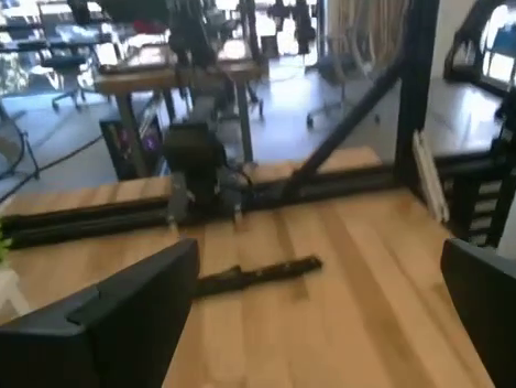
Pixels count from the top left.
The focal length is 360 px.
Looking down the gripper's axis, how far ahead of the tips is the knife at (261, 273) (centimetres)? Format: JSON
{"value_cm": 30.5}
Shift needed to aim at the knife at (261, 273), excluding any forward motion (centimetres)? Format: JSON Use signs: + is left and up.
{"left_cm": 5.5, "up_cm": -20.3}
